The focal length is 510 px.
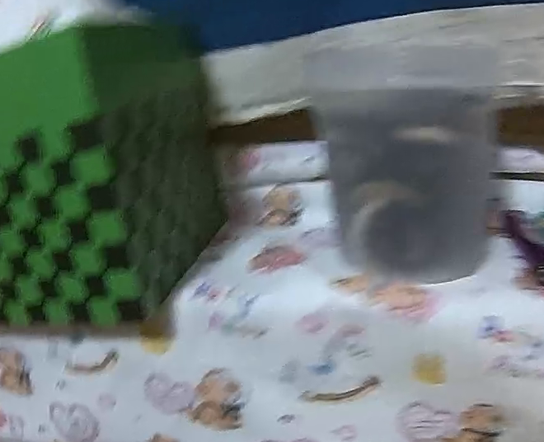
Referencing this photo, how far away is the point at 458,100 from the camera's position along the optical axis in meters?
0.196

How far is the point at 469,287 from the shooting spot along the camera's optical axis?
0.706 ft

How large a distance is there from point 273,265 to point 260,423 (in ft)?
0.263

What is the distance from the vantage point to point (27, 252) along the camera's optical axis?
0.697ft

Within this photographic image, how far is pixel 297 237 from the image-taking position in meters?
0.287

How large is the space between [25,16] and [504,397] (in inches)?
11.40

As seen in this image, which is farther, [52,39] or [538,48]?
[538,48]

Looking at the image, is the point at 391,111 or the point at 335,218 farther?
the point at 335,218

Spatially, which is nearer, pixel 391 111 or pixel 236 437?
pixel 391 111

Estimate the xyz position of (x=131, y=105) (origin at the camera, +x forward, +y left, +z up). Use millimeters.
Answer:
(212, 59, 52)

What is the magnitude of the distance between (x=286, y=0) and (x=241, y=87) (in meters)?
0.061

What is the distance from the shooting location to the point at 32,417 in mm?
277

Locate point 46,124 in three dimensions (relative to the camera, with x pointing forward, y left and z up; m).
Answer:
(0.188, 0.088, 0.043)

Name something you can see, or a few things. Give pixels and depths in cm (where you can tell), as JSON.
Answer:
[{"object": "green-and-black checkered tissue box", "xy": [41, 198], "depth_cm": 20.1}, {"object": "desk", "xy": [510, 381], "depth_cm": 19.9}, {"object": "clear plastic cup", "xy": [407, 166]}]

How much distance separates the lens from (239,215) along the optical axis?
0.331 metres

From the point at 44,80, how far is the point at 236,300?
128 mm

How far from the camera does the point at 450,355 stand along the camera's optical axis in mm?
205

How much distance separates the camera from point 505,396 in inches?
7.99
